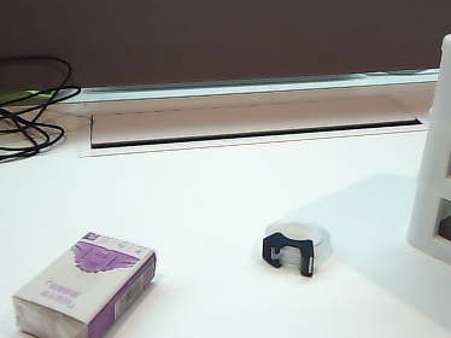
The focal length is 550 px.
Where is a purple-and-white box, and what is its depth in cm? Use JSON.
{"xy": [78, 297], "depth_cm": 32.2}
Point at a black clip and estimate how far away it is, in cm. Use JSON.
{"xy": [276, 240], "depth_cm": 39.5}
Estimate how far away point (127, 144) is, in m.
0.580
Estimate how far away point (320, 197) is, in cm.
48.5
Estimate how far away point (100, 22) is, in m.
0.635
